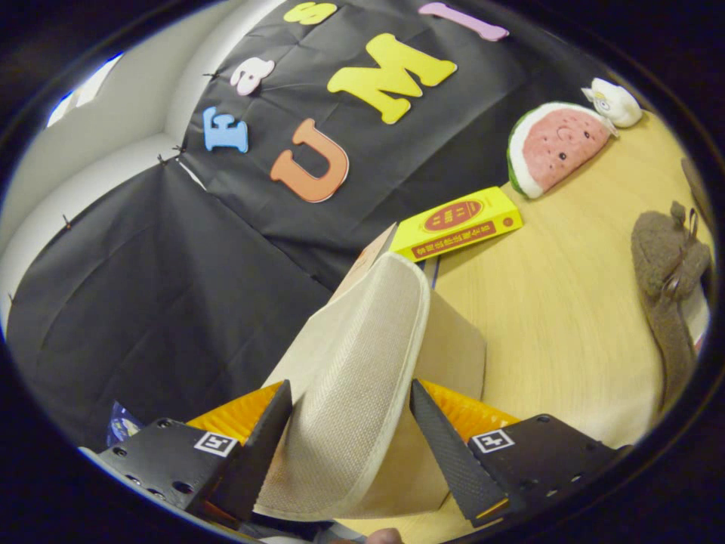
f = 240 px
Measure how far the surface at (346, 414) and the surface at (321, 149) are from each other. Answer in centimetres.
89.7cm

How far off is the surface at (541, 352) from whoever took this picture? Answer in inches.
7.1in

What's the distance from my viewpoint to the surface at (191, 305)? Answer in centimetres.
78.7cm

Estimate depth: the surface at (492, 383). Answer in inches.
7.9in

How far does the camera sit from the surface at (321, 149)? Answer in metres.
0.764m

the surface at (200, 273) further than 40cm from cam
yes

